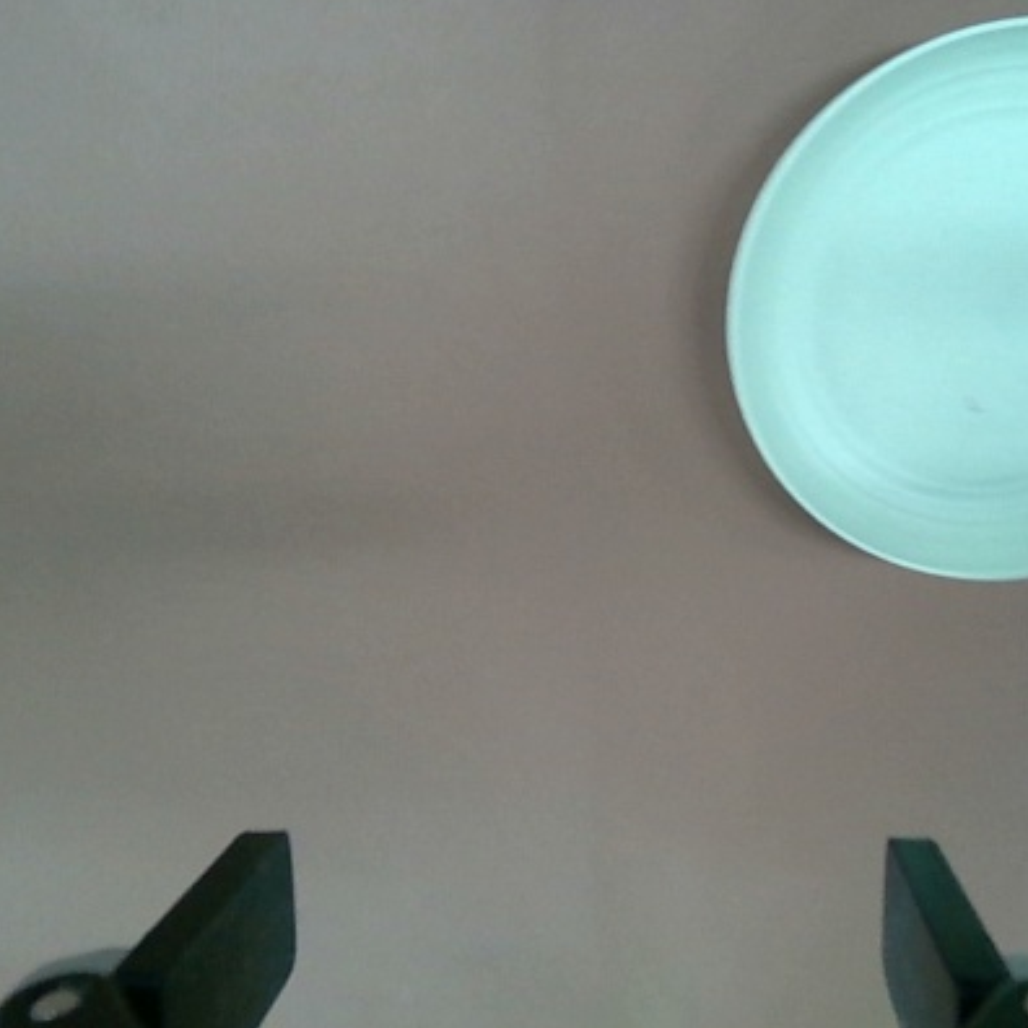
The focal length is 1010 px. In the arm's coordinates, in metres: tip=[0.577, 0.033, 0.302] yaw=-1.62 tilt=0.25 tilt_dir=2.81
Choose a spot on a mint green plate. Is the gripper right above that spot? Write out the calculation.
Mint green plate: pixel (1026, 263)
Spot straight below the gripper: (682, 391)
Error right in the picture ≈ 0.142 m
Error up in the picture ≈ 0.056 m
Picture right, in the arm's axes = (cos(yaw), sin(yaw)) = (cos(-1.62), sin(-1.62)) = (-0.049, -0.999)
Picture up, in the arm's axes = (-sin(yaw), cos(yaw)) = (0.999, -0.049)
Move = error right × picture right + error up × picture up = 0.142 × (-0.049, -0.999) + 0.056 × (0.999, -0.049) = (0.049, -0.145) m
Goal = tip + move = (0.577, 0.033) + (0.049, -0.145) = (0.626, -0.112) m
Length of the move = √(0.049² + (-0.145)²) = 0.153 m
Lined up (within 0.02 m)? 0.153 ≥ 0.02, so no
